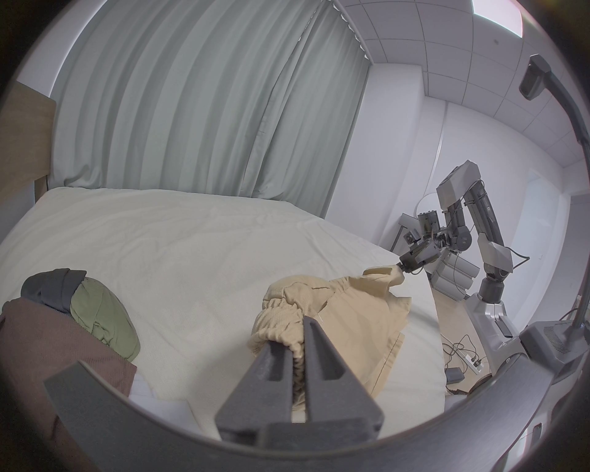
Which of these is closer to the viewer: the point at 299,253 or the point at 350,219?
point at 299,253

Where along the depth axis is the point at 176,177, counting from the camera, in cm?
86.4

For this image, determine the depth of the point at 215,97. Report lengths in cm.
77.1

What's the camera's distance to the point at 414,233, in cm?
37.8

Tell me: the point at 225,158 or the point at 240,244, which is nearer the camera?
point at 240,244

